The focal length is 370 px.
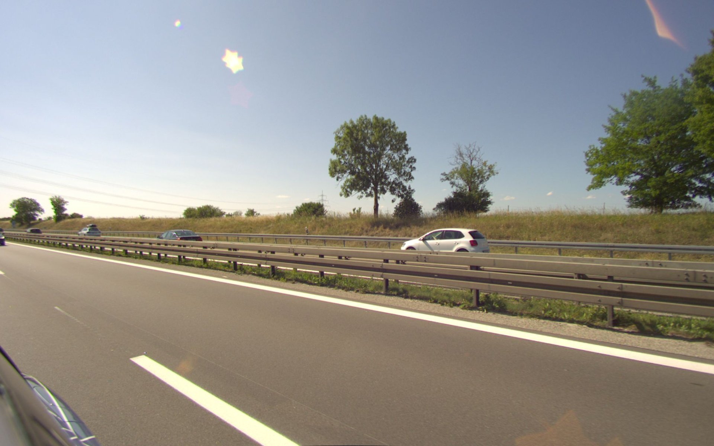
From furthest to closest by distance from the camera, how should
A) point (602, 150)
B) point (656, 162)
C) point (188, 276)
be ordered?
1. point (602, 150)
2. point (656, 162)
3. point (188, 276)

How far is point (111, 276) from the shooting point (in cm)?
1148

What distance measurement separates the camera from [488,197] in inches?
1166

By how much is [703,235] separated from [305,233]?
88.4 feet

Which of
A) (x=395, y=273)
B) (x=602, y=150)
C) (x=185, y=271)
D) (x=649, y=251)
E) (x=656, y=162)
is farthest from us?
(x=602, y=150)

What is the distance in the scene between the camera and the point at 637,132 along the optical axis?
22205mm

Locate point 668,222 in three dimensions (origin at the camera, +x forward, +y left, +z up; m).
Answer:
(18.64, -15.94, -0.04)

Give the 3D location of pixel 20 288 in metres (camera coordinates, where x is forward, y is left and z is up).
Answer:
(9.39, 8.37, -1.63)

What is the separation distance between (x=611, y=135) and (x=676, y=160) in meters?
5.37

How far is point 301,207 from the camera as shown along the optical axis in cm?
4207

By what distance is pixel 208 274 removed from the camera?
11807mm

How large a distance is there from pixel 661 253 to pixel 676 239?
352 cm

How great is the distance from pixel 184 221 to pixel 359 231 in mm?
41875

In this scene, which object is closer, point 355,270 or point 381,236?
point 355,270

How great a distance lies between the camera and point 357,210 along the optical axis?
123 ft

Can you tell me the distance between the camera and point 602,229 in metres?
20.0

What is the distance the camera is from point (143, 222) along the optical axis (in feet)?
232

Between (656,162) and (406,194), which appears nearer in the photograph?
(656,162)

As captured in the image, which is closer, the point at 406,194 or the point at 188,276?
the point at 188,276

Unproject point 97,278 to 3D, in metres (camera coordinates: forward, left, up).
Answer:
(11.09, 7.58, -1.66)

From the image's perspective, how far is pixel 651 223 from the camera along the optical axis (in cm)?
1903

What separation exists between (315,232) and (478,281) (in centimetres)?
2820

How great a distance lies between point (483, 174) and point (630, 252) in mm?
14725
